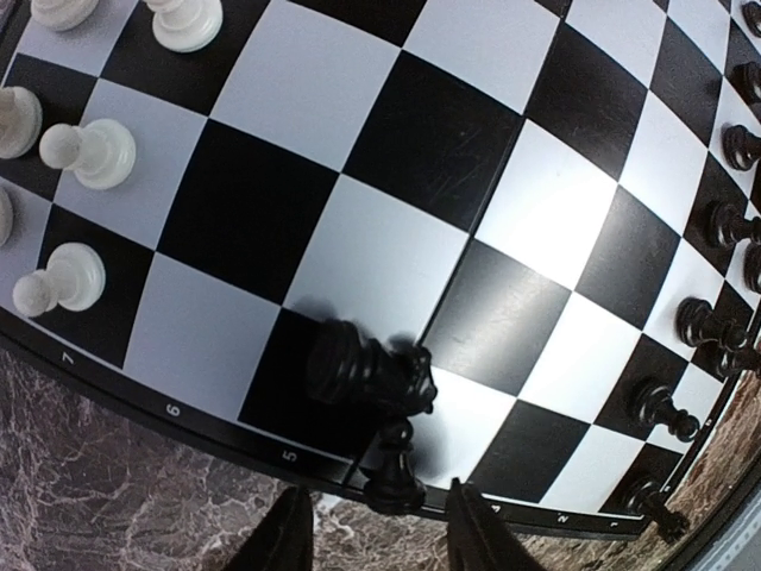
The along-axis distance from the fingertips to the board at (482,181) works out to twenty-seven millimetres.
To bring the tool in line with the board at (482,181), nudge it right.
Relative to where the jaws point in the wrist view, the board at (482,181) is seventy-three millimetres up.
